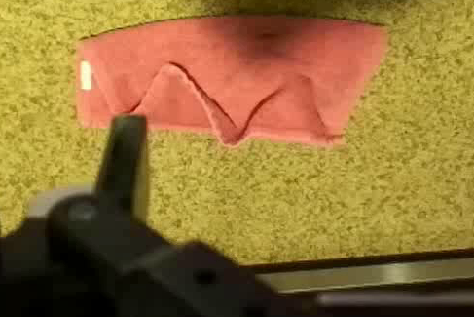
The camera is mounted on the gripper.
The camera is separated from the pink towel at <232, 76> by 65.2 cm.
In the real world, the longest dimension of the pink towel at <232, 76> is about 26.1 cm.
